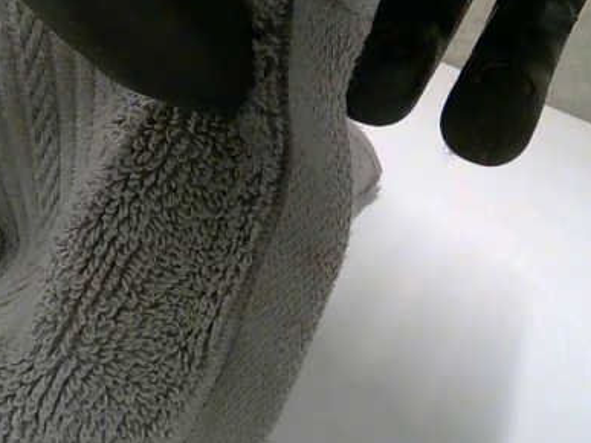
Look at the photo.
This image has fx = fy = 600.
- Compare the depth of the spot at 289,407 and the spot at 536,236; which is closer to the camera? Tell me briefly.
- The spot at 289,407 is nearer.
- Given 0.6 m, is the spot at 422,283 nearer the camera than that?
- Yes.
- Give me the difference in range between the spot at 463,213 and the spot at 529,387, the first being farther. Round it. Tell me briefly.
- By about 0.10 m.
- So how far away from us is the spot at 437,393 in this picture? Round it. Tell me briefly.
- Roughly 0.21 m.
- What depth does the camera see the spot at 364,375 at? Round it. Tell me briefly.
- 0.21 m, roughly.
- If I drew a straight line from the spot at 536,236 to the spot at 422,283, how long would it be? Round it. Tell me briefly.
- That's roughly 0.10 m.
